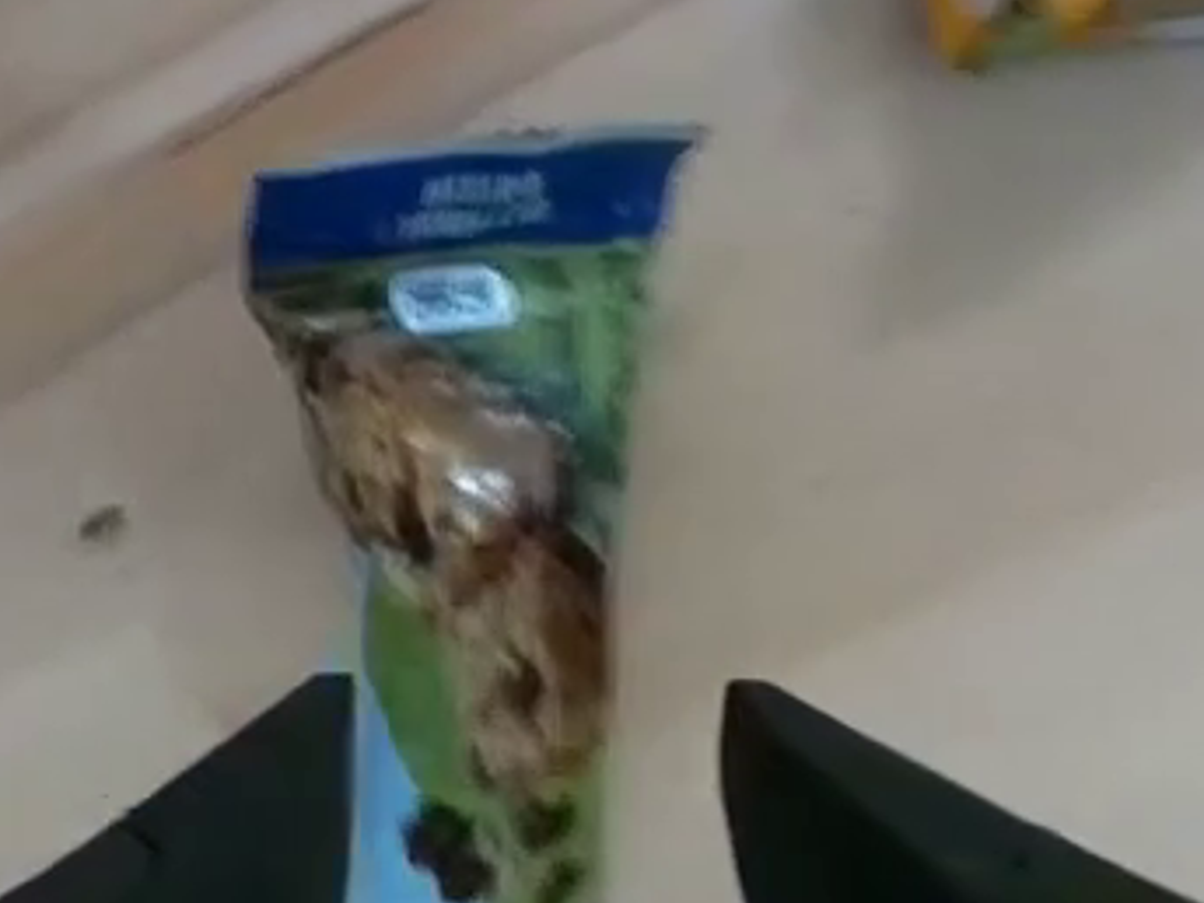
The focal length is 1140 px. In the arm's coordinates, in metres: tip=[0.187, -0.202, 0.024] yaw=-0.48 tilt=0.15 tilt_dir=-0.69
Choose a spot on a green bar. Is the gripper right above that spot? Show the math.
Green bar: pixel (463, 603)
Going straight down, the gripper lands at: (557, 740)
Error right in the image: about -0.009 m
Error up in the image: about 0.018 m
Image right, in the arm's axes = (cos(yaw), sin(yaw)) = (cos(-0.48), sin(-0.48)) = (0.887, -0.462)
Image up, in the arm's axes = (-sin(yaw), cos(yaw)) = (0.462, 0.887)
Move = error right * image right + error up * image up = -0.009 * (0.887, -0.462) + 0.018 * (0.462, 0.887) = (0.000, 0.020) m
New position = tip + move = (0.187, -0.202) + (0.000, 0.020) = (0.187, -0.182) m
Distance to move = sqrt(0.000^2 + 0.020^2) = 0.02000 m
Lined up (within 0.02 m)? 0.02000 >= 0.02, so no
